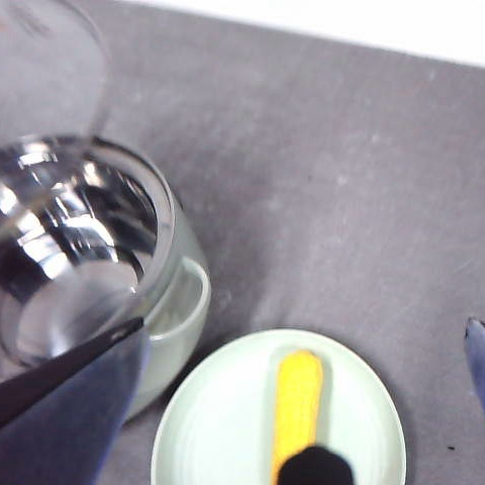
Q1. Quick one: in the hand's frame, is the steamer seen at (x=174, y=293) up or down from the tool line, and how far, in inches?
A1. Down: 3 in

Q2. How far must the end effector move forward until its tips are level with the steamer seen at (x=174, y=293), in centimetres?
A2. Approx. 19 cm

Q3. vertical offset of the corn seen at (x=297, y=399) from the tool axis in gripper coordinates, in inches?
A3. Down: 7 in

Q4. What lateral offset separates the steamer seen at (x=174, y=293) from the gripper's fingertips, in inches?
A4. Left: 4 in

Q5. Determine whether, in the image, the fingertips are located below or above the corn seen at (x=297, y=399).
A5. Above

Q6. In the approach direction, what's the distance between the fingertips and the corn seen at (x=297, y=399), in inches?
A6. Approx. 7 in

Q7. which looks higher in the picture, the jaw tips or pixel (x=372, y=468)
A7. The jaw tips

